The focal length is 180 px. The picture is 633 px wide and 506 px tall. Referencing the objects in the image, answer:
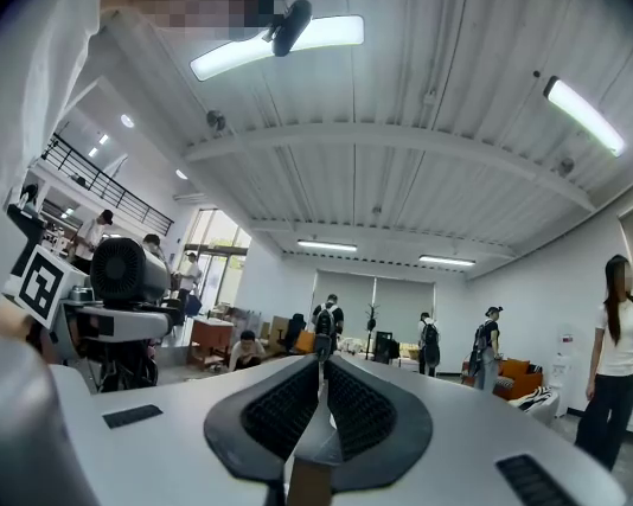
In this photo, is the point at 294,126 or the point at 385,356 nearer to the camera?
the point at 294,126

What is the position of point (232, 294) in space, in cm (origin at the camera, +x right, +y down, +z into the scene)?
(-258.4, 124.9, 515.8)

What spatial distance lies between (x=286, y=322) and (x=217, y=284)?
278.0 cm

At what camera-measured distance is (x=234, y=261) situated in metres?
5.52

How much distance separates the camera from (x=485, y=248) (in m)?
2.56

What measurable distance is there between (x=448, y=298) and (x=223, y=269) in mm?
6800

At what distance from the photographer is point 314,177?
2247 millimetres

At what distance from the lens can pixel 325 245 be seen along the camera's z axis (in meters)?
3.39

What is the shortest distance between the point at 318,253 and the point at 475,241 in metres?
3.66

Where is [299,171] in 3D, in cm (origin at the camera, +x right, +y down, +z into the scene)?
(-22.3, -104.5, 219.2)

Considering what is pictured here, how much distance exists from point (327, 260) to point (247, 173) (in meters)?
3.17

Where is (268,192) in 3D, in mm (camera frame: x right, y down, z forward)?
(-750, -949, 2709)

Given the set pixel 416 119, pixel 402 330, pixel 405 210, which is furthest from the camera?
pixel 402 330

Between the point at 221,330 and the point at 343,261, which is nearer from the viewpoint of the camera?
the point at 221,330

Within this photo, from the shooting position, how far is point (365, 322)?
14.180 ft

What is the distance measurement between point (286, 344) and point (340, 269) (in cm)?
239.8

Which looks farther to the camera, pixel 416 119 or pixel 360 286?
pixel 360 286

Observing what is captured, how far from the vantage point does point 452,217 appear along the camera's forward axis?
7.534 ft

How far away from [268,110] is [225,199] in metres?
1.76

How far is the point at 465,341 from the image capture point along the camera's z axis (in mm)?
3438

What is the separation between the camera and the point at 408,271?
4.45m

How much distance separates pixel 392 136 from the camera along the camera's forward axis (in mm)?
1317

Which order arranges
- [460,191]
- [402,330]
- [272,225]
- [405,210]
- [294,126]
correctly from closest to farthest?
[294,126] → [460,191] → [405,210] → [272,225] → [402,330]
